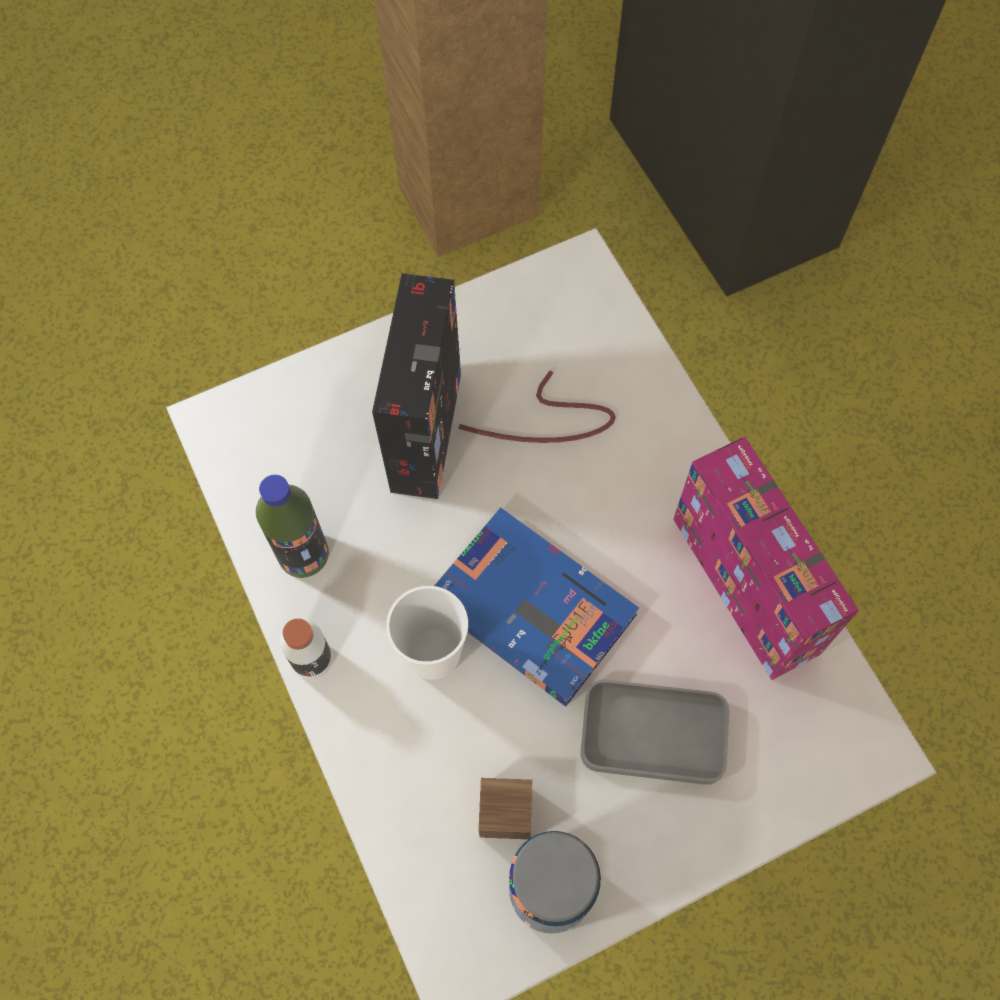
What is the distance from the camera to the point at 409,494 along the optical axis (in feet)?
4.669

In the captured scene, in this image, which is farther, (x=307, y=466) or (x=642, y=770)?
(x=307, y=466)

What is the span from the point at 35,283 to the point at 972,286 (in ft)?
6.627

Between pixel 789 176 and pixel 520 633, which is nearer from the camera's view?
pixel 520 633

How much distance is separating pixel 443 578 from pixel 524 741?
201mm

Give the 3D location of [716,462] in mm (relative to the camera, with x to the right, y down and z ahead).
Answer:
(225, -39, 1262)

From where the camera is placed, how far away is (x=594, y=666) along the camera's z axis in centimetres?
134.2

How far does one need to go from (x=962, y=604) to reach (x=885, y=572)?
154 millimetres

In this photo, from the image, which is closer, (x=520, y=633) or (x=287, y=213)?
(x=520, y=633)

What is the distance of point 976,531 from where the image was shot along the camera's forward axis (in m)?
2.390

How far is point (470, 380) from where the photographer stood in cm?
148.6

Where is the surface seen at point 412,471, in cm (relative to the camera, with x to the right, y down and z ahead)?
(-9.8, -3.2, 136.0)

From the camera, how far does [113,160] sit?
2.754 meters

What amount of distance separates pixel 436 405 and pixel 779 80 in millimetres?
1095

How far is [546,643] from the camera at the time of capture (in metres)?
1.331

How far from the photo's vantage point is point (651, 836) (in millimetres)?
1274

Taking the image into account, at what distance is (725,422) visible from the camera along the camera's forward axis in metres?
2.487

